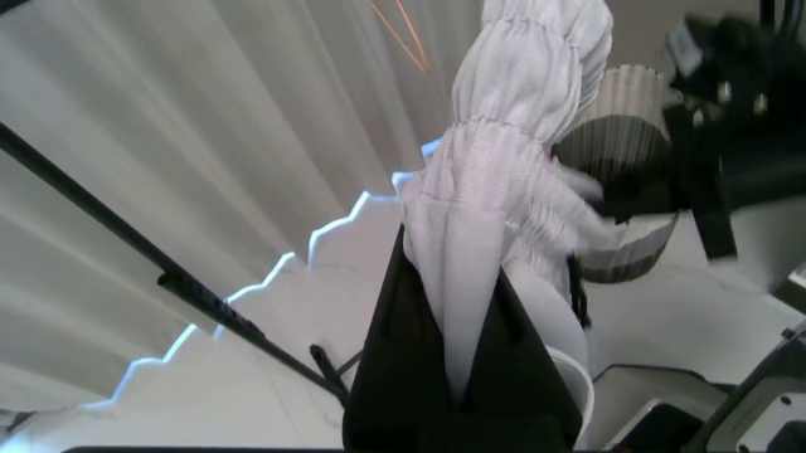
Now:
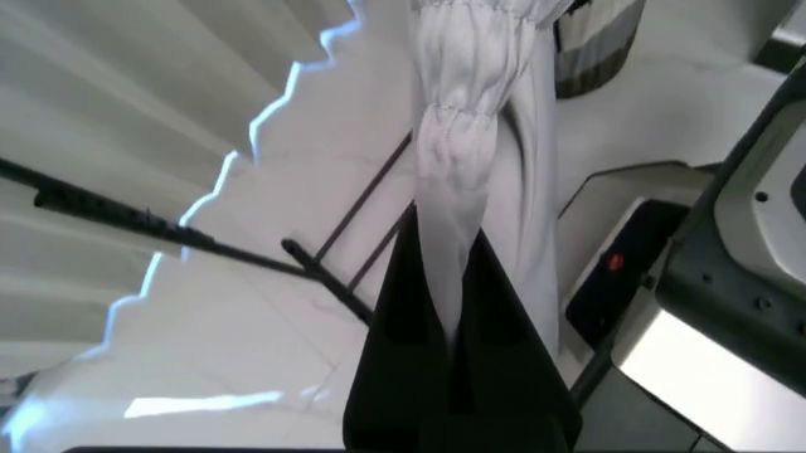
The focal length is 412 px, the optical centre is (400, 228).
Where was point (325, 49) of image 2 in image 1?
[394, 187]
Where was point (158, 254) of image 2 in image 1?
[192, 326]
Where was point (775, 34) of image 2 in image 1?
[791, 277]
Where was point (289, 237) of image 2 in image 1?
[318, 343]
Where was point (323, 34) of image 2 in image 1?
[395, 174]
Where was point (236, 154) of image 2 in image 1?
[292, 255]
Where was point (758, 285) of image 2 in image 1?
out of view
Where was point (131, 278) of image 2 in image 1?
[161, 342]
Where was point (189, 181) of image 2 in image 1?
[246, 269]
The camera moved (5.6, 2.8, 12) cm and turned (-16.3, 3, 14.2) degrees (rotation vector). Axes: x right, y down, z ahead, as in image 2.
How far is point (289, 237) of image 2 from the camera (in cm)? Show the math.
Same point in image 1: (318, 343)
Lens distortion: small
Without the rotation = (318, 343) rotated by (16.3, -3, -14.2) degrees = (315, 243)
Parallax in x = 315 - 289 = 26 px
Pixels from centre = 315 - 400 = -85 px
Depth = (focal length * move right - pixels from centre * move ahead) / parallax = (412 * 5.6 - (-85) * 12) / 26 = (2307.2 - (-1020)) / 26 = 3327.2 / 26 = 128.0 cm
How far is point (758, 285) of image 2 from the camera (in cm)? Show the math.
Same point in image 1: out of view, so can't triangulate
Depth: about 27.6 cm
